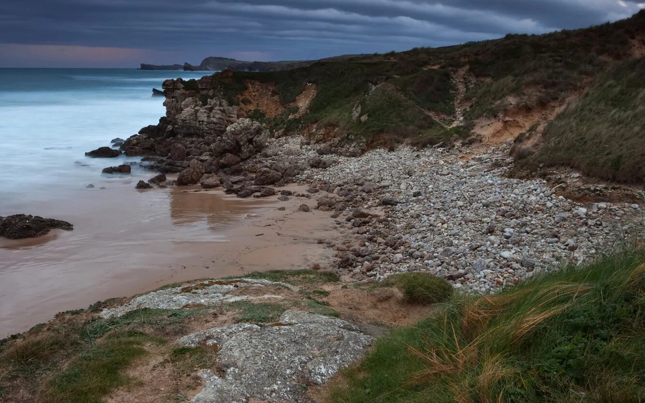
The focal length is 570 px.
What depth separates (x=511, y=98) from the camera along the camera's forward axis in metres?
22.9

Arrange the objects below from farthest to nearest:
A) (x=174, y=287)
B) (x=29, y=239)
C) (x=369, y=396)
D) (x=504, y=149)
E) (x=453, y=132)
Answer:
1. (x=453, y=132)
2. (x=504, y=149)
3. (x=29, y=239)
4. (x=174, y=287)
5. (x=369, y=396)

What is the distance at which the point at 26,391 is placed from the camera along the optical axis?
6.01 m

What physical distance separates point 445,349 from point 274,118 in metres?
31.1

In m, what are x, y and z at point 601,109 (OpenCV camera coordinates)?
(8.09, -2.74, 16.96)

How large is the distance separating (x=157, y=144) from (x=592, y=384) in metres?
30.8

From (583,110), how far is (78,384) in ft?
53.2

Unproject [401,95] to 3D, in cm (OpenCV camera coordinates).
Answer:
(385, -534, 2826)

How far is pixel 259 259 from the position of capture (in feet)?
43.0

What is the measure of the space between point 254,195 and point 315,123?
1227cm

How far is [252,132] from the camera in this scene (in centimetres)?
3302

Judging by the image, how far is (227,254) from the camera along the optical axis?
537 inches

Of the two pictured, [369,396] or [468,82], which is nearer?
[369,396]

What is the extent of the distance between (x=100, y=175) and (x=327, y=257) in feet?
52.3

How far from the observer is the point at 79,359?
6.12m

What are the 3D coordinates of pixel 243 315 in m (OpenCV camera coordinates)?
(-1.05, 1.46, 7.47)

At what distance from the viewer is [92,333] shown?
23.7 feet

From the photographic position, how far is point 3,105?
63384 mm

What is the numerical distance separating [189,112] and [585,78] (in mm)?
22415

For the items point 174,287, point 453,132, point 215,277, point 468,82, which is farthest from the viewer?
point 468,82

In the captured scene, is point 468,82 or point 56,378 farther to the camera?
point 468,82

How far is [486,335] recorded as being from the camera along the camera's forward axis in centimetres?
533

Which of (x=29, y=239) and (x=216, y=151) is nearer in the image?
(x=29, y=239)
